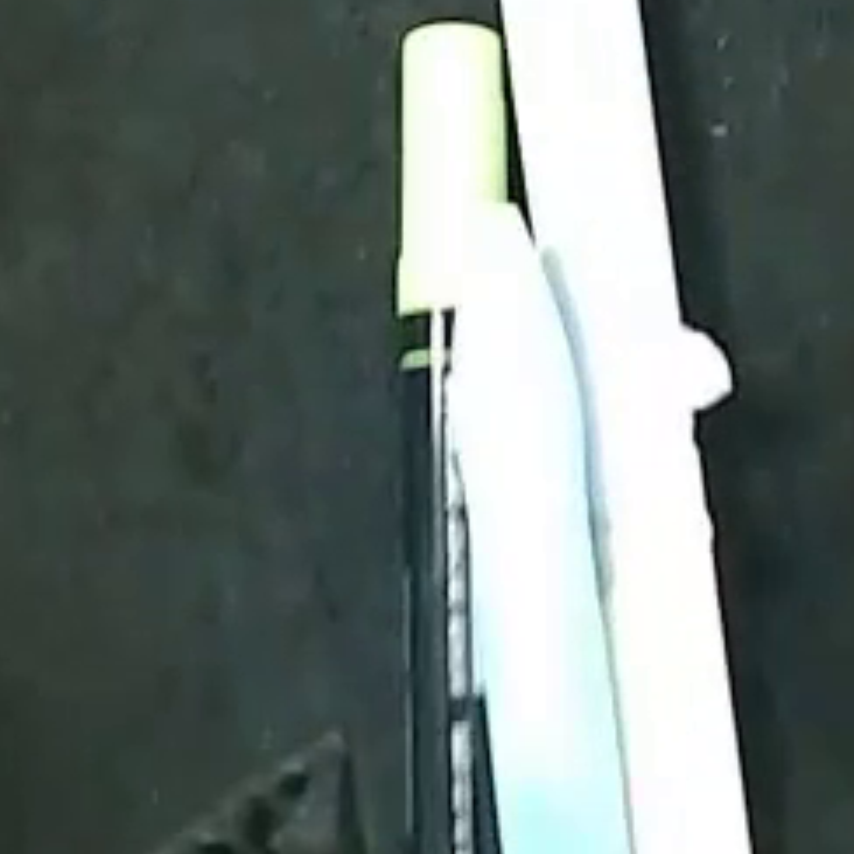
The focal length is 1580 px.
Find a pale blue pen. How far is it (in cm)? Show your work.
Pixel: (526, 645)
Opposite edges: (501, 837), (629, 823)
Size in pixels = √((629 − 501)² + (837 − 823)²) = 129 px
Real size ≈ 1.2 cm
Depth = focal length × real size ÷ size in pixels = 1580 × 1.2 ÷ 129 = 14.7 cm
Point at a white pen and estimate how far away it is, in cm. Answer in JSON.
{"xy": [607, 292], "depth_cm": 14.4}
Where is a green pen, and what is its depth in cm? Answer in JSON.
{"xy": [449, 155], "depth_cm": 14.5}
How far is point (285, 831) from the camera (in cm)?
11.7
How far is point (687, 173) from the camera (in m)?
0.151
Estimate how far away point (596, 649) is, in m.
0.141
